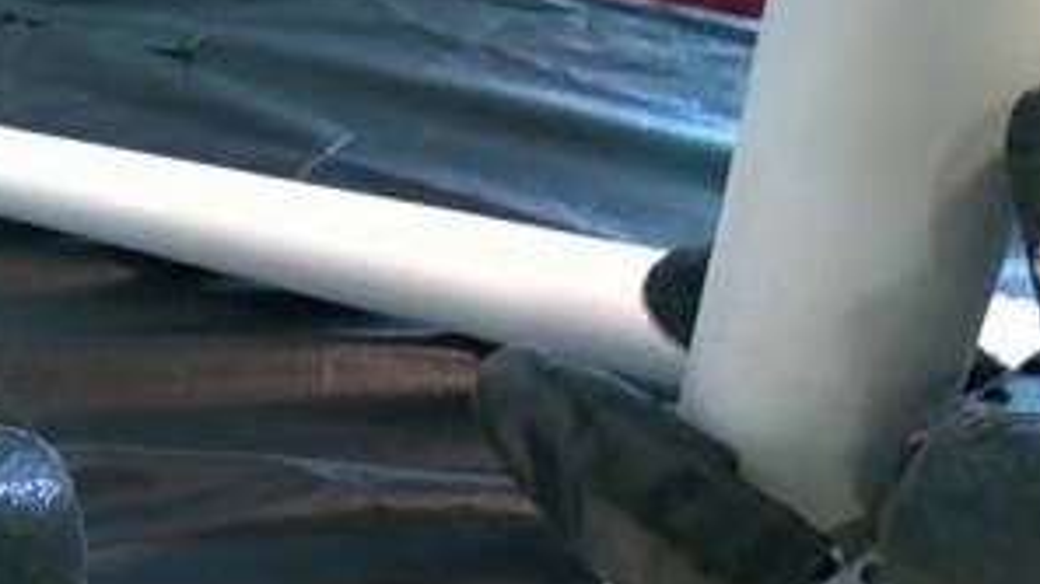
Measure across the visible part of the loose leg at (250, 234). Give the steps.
Real span ≈ 3.4 cm
Endpoints: (240, 277), (266, 175)
Span in pixels = √((266 − 240)² + (277 − 175)²) = 105 px
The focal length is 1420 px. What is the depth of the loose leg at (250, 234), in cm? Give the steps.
Depth = focal length × real span / span in pixels = 1420 × 3.4 / 105 = 46.0 cm
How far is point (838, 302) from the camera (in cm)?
18.1
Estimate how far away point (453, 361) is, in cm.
42.0
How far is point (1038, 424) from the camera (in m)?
0.09
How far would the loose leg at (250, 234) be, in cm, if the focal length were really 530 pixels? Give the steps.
Depth = focal length × real span / span in pixels = 530 × 3.4 / 105 = 17.2 cm
